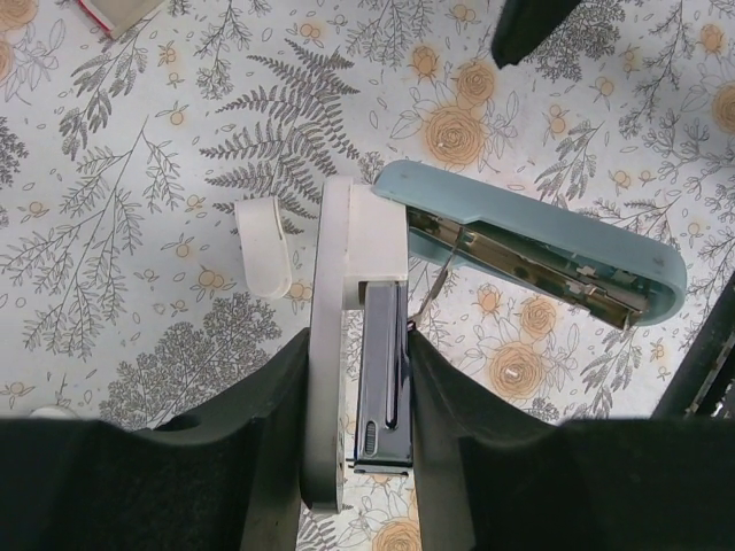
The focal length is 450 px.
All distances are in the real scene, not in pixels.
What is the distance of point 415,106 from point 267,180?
0.378 feet

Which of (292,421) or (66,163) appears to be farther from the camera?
(66,163)

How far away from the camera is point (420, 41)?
1.023ft

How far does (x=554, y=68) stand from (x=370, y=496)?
0.332 m

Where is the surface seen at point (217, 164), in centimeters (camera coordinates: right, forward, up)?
(-10.2, 29.9, 7.8)

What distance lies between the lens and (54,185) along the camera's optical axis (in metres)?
0.288

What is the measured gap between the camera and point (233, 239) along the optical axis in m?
0.300

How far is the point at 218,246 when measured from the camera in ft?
0.980

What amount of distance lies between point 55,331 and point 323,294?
252mm

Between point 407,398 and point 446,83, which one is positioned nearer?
point 407,398

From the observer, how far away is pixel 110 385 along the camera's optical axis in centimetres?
29.2

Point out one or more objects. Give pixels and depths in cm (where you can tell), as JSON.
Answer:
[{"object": "small red-and-white box", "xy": [111, 12]}, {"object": "dark magazine", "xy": [381, 367], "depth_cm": 11.9}, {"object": "pale blue lid", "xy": [540, 235], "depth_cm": 13.7}, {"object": "stapler", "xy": [368, 265], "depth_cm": 13.5}]

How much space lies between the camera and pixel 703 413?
0.336 metres

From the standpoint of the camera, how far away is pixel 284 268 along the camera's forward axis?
0.894 ft

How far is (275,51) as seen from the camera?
302 millimetres

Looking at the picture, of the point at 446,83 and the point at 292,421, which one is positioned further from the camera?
the point at 446,83

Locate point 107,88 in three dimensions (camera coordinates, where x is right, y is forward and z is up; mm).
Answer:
(-173, 292, 127)

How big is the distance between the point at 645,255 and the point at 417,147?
205mm
